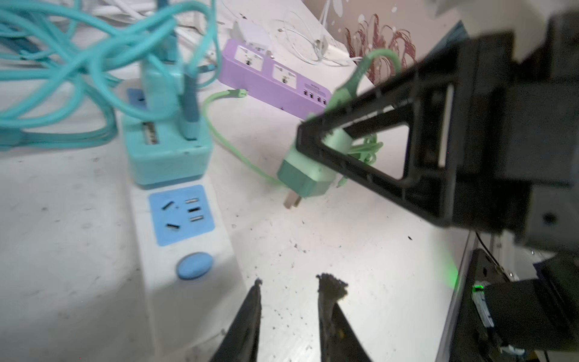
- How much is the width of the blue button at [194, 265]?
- 14 mm
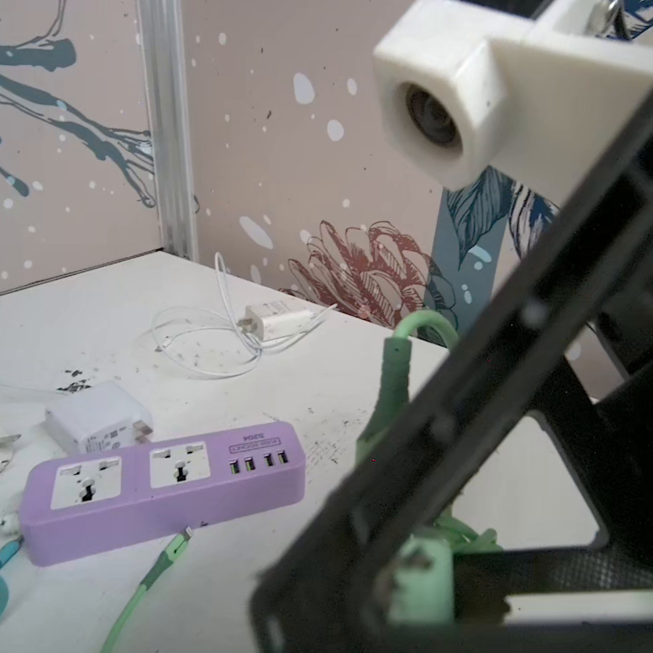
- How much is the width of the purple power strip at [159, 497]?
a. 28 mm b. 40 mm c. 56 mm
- c.
